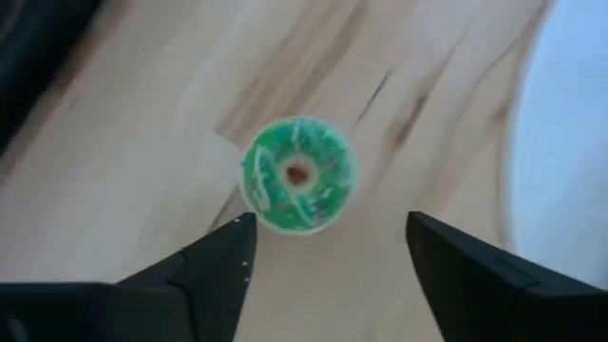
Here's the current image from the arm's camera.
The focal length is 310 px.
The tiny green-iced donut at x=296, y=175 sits 127 mm from the camera.
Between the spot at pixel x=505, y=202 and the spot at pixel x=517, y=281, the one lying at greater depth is the spot at pixel x=505, y=202.
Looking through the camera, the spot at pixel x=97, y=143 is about 140 mm away.
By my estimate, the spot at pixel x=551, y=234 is 144 mm from the camera.
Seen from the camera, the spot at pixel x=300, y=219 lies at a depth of 124 mm.
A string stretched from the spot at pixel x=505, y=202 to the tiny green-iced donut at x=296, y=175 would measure 101 mm.
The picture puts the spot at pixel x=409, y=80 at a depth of 145 mm.
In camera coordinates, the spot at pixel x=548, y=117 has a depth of 145 mm.
